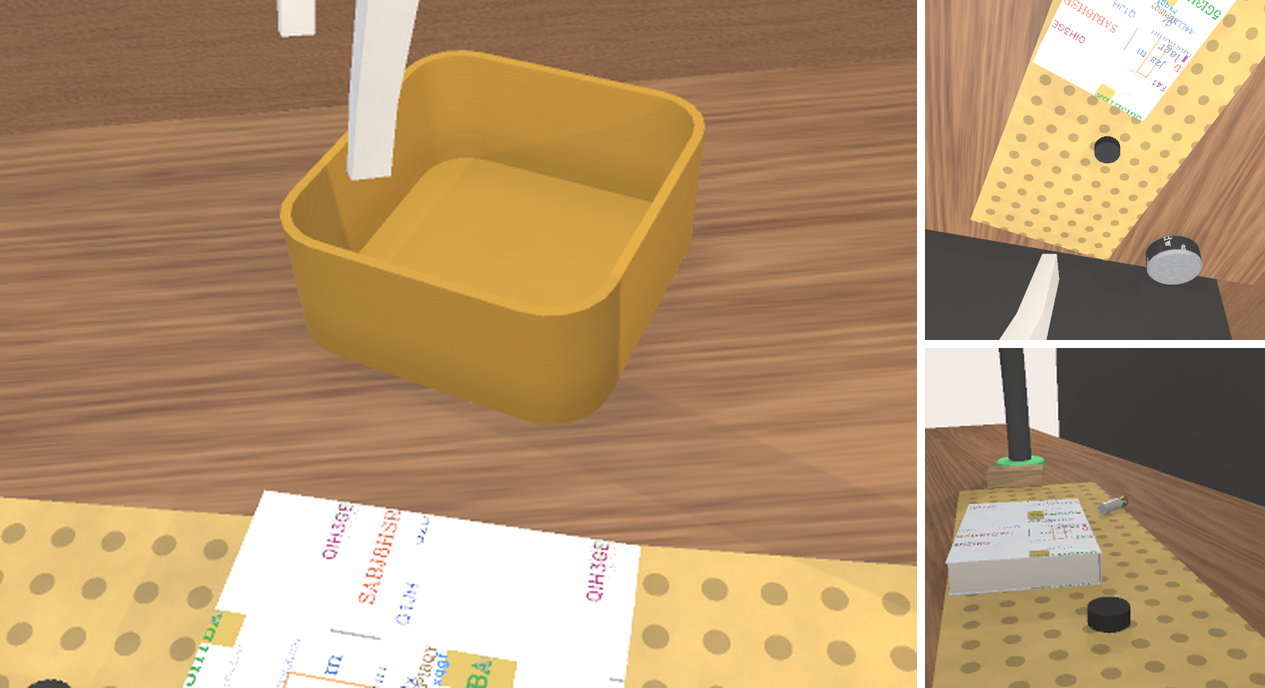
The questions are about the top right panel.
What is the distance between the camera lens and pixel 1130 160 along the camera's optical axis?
0.469 meters

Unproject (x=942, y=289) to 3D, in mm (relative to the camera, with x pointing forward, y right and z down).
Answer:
(626, -250, 196)

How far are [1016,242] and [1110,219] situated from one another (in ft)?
0.508

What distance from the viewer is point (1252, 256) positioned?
58.6 cm

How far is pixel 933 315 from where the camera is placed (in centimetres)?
59.2

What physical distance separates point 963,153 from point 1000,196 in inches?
3.11

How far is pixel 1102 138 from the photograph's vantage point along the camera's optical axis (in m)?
0.446

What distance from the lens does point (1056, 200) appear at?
51.7 cm

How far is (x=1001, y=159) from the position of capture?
0.475 m

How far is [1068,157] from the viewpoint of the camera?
470 millimetres

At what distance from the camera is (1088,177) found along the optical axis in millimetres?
490

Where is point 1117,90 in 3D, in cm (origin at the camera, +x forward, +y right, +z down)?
(37.5, 2.3, -8.2)

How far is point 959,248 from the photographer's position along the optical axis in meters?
0.692

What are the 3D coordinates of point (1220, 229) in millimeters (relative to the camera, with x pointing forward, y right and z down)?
(548, 189, 90)
